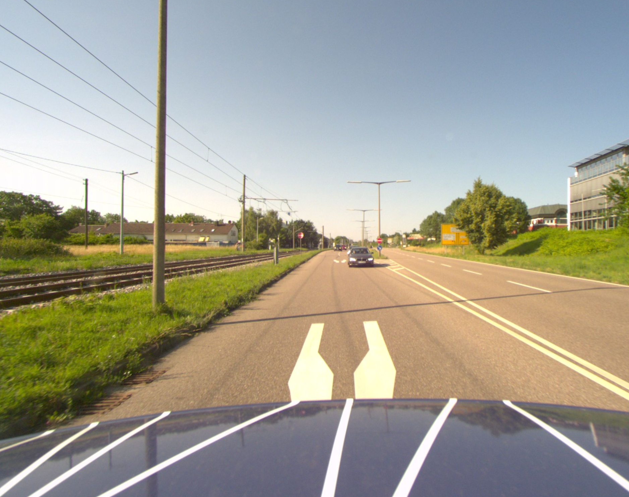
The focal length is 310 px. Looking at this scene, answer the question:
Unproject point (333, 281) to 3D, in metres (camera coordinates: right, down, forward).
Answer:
(1.00, 1.54, 14.39)

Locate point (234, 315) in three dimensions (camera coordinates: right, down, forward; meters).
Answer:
(-1.98, 1.74, 8.21)

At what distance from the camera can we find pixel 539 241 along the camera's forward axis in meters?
38.0

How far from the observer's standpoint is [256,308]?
8866 millimetres

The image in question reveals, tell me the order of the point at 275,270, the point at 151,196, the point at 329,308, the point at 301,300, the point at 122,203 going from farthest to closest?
the point at 122,203
the point at 275,270
the point at 301,300
the point at 329,308
the point at 151,196

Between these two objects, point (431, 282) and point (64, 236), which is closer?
point (431, 282)

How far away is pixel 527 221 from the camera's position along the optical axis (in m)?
58.6

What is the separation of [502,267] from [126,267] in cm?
2327

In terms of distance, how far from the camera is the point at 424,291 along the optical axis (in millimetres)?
10697

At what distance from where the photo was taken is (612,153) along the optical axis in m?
42.2

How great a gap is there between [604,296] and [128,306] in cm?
1275

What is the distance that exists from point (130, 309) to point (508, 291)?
439 inches

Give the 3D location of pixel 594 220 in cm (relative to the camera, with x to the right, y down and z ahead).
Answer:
(4631, -452, 4505)

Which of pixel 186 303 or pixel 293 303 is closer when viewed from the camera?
pixel 186 303

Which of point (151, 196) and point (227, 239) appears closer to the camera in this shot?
point (151, 196)

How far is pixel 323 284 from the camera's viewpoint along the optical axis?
13.3 meters

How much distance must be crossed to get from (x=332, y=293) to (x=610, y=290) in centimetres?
948

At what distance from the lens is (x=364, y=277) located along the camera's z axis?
16004mm

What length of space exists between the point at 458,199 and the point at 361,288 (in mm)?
66965

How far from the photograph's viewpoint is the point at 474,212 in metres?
34.7

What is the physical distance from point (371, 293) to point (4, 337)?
8.77 metres

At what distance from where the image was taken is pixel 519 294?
30.3ft

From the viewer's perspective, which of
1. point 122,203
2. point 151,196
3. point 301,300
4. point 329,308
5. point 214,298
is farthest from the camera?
point 122,203
